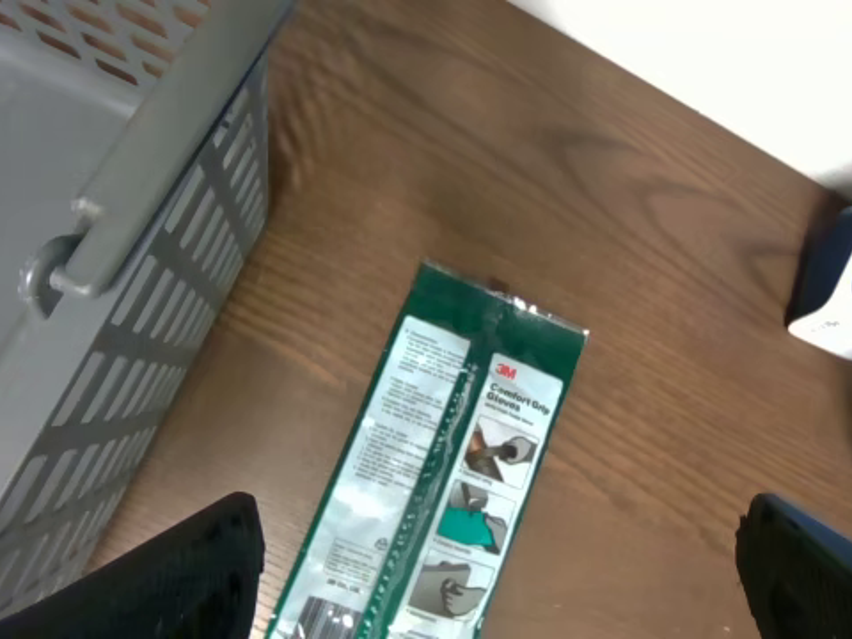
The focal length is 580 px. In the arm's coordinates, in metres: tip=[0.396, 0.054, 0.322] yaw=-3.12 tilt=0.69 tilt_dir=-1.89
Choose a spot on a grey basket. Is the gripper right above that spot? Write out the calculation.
Grey basket: at (114, 205)
Going straight down, the gripper lands at: (369, 451)
Gap right in the picture ≈ -0.081 m
Gap up in the picture ≈ 0.068 m
Picture right, in the arm's axes = (cos(yaw), sin(yaw)) = (cos(-3.12), sin(-3.12)) = (-1.000, -0.022)
Picture up, in the arm's axes = (-sin(yaw), cos(yaw)) = (0.022, -1.000)
Move = gap right × picture right + gap up × picture up = -0.081 × (-1.000, -0.022) + 0.068 × (0.022, -1.000) = (0.082, -0.066) m
New position = tip + move = (0.396, 0.054) + (0.082, -0.066) = (0.478, -0.012) m
Length of the move = √(0.082² + (-0.066)²) = 0.105 m
Lined up (within 0.02 m)? 0.105 ≥ 0.02, so no
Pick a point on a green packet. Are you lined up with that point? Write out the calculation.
Green packet: at (418, 517)
Going straight down, the gripper lands at: (369, 451)
Gap right in the picture ≈ 0.034 m
Gap up in the picture ≈ -0.044 m
Picture right, in the arm's axes = (cos(yaw), sin(yaw)) = (cos(-3.12), sin(-3.12)) = (-1.000, -0.022)
Picture up, in the arm's axes = (-sin(yaw), cos(yaw)) = (0.022, -1.000)
Move = gap right × picture right + gap up × picture up = 0.034 × (-1.000, -0.022) + (-0.044) × (0.022, -1.000) = (-0.035, 0.043) m
New position = tip + move = (0.396, 0.054) + (-0.035, 0.043) = (0.361, 0.097) m
Length of the move = √((-0.035)² + 0.043²) = 0.055 m
Lined up (within 0.02 m)? 0.055 ≥ 0.02, so no
